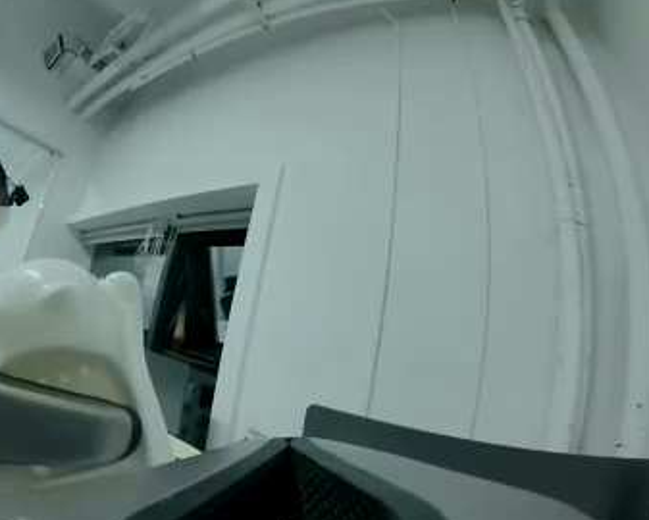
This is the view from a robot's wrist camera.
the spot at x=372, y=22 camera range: 1.29 m
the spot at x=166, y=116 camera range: 1.77 m
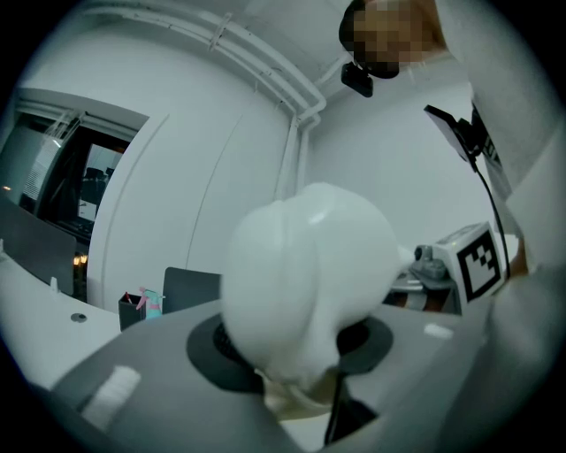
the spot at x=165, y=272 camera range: 0.38 m
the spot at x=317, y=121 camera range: 1.28 m
